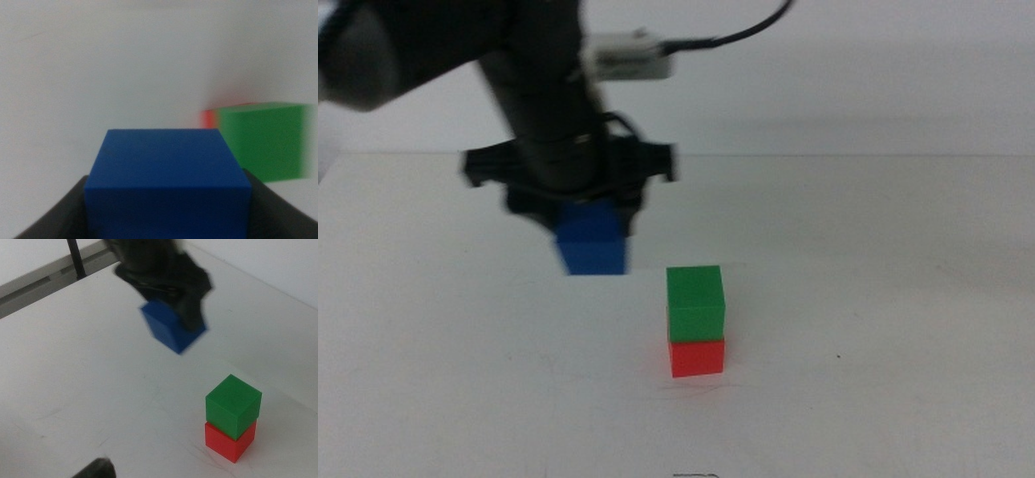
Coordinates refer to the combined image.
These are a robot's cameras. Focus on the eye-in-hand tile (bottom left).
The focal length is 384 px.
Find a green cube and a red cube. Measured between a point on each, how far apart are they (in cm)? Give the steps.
Green cube: at (232, 404), depth: about 45.7 cm
Red cube: at (229, 441), depth: about 48.6 cm
Gap across the image: about 4.8 cm
Depth gap = 48.6 - 45.7 = 2.9 cm
Total distance = sqrt(gap across the image^2 + depth gap^2) = sqrt(4.8^2 + 2.9^2) = 5.6 cm
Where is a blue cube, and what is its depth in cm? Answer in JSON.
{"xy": [172, 324], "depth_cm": 39.7}
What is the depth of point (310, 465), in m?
0.518
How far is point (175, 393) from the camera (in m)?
0.595
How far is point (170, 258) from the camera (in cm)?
34.8
